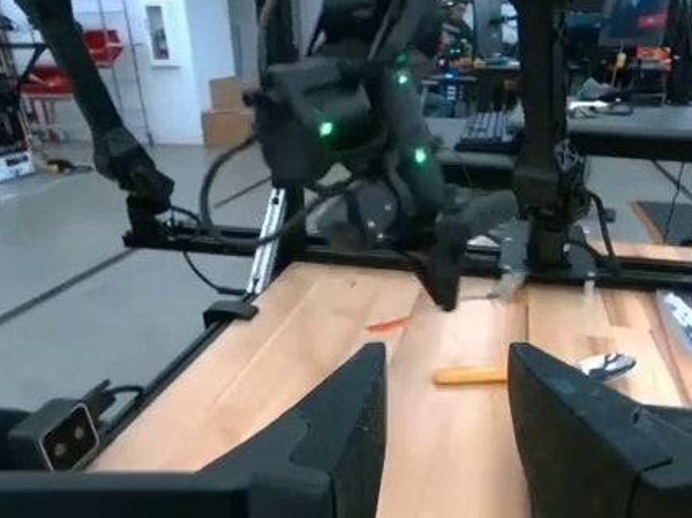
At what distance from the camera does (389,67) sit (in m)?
0.376

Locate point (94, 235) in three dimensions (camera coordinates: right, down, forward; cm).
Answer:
(-154.1, -14.4, 342.4)

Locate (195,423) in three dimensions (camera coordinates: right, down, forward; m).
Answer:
(-0.128, 0.142, 0.464)

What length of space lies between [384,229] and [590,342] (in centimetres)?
29.7

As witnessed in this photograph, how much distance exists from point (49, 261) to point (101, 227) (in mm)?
524

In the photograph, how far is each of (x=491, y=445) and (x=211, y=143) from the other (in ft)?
16.925

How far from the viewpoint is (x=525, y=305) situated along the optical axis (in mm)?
628

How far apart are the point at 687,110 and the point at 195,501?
1.457 meters

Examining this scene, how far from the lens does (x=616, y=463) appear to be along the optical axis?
0.191ft

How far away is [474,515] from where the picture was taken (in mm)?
354

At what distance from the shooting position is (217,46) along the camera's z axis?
17.129 ft

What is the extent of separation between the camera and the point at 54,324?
2420 millimetres

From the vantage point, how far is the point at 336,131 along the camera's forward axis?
366mm

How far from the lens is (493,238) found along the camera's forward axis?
31.69 inches

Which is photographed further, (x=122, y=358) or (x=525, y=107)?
(x=122, y=358)

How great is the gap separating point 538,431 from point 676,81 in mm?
1515

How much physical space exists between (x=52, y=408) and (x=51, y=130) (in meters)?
5.265

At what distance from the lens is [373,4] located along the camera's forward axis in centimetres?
36.1

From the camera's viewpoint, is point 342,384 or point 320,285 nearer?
point 342,384

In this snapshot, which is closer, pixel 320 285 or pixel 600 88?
pixel 320 285

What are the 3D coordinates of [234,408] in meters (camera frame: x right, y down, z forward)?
(-0.099, 0.135, 0.480)

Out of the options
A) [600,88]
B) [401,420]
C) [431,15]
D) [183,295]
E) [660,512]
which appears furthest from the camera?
[183,295]

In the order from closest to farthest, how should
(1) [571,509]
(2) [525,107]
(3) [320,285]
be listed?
(1) [571,509] → (2) [525,107] → (3) [320,285]
